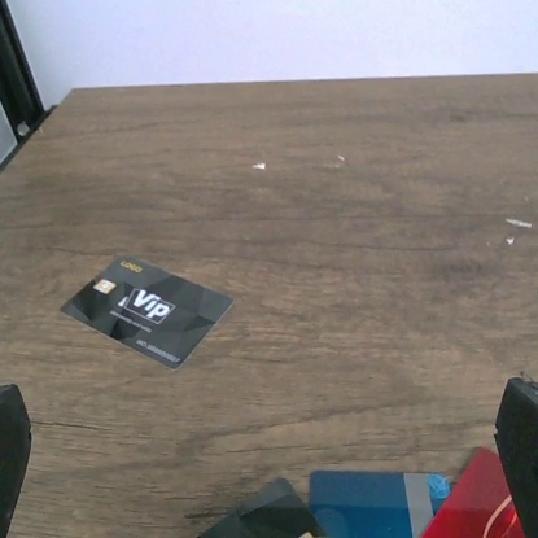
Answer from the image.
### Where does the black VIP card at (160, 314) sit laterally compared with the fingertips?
Left: 5.6 centimetres.

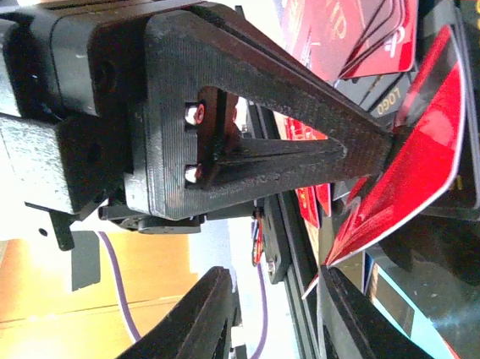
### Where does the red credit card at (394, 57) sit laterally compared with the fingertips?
Right: 3.7 centimetres.

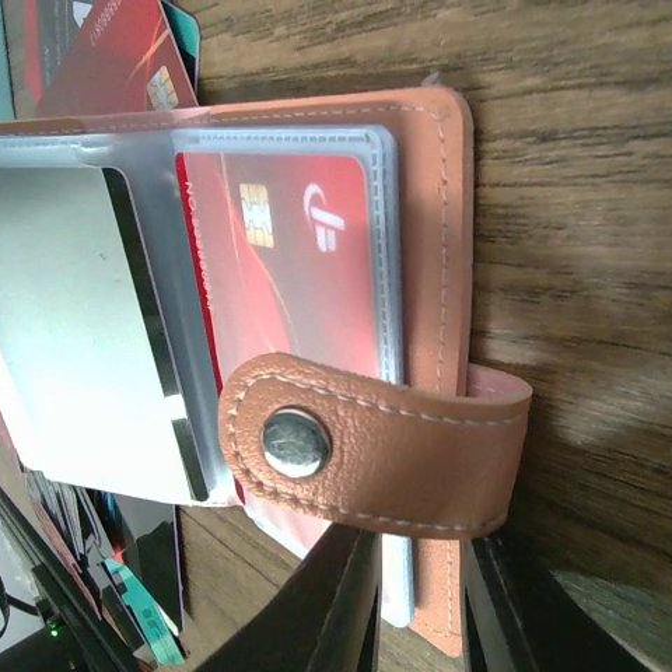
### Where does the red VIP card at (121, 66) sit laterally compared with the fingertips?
Left: 7.0 centimetres.

